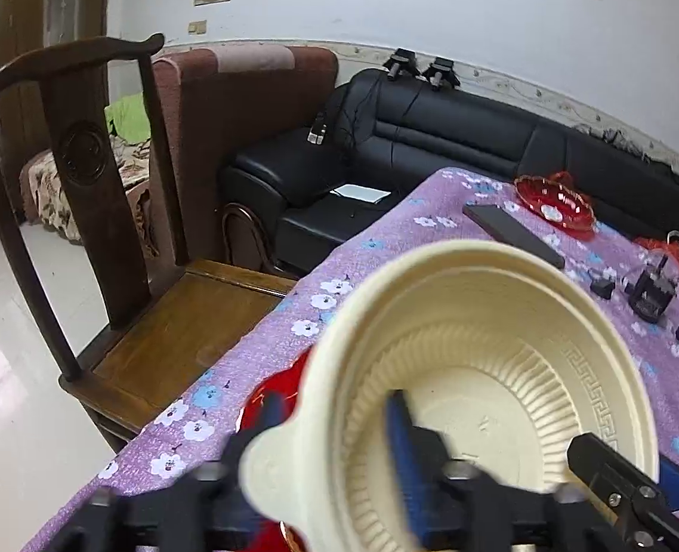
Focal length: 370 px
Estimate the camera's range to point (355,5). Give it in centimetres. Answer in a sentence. From the lens, point (355,5) is about 147.5 cm away.
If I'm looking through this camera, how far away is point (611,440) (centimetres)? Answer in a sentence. Point (611,440) appears at a camera distance of 12.2 cm.
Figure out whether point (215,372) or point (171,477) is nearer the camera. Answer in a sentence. Of point (171,477) and point (215,372), the shallower in depth is point (171,477).
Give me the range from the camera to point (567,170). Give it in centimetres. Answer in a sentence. The photo places point (567,170) at a depth of 121.8 cm.
